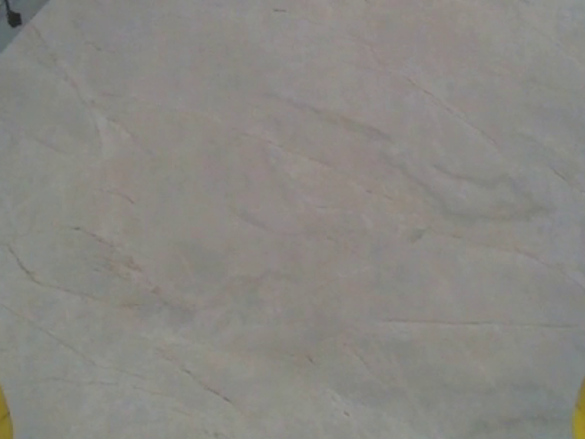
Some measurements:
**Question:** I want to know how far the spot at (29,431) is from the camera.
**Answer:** approx. 22.6 centimetres

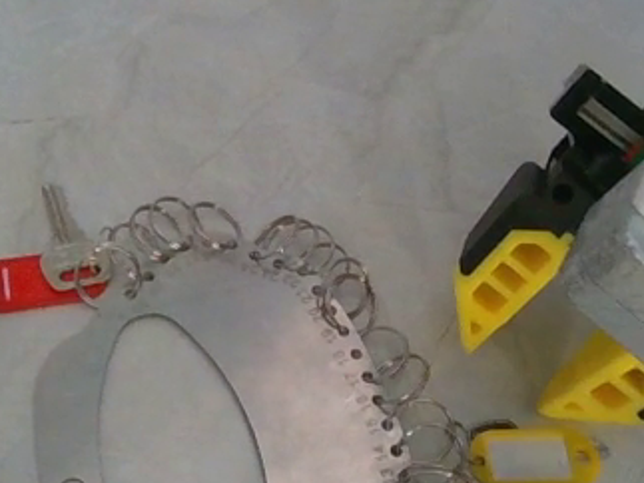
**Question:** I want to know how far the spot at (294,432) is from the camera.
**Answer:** approx. 26.5 centimetres

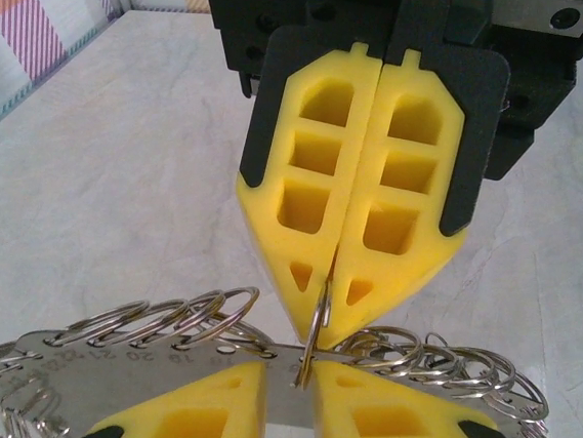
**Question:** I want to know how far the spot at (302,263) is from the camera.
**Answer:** approx. 8.6 centimetres

